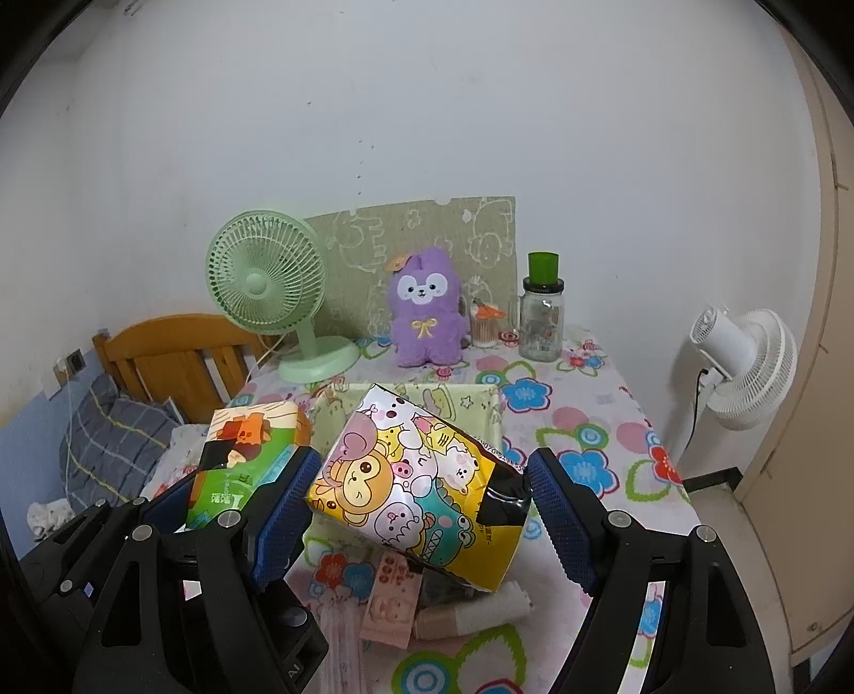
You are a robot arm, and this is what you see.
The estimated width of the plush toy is 12.7 centimeters.
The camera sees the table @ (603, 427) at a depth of 39.2 centimeters.
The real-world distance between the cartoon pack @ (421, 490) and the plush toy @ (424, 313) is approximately 48.2 centimeters.
